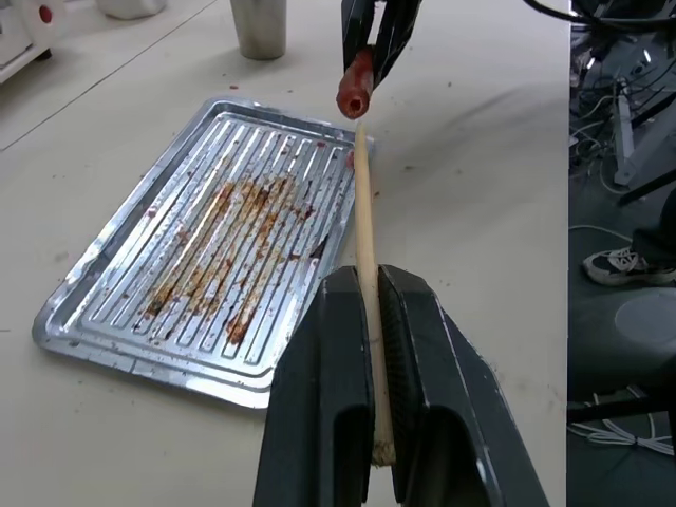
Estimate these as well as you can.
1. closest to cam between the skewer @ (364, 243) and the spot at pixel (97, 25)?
It looks like the skewer @ (364, 243) is nearer.
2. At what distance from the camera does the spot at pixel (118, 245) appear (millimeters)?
Approximately 254 millimeters.
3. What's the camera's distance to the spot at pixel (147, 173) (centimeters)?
The camera is 30.4 centimeters from the spot at pixel (147, 173).
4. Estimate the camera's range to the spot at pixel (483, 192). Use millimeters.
It's roughly 299 millimeters from the lens.
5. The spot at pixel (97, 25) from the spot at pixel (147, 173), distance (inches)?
About 10.9 inches.
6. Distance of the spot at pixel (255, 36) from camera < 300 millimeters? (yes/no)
No
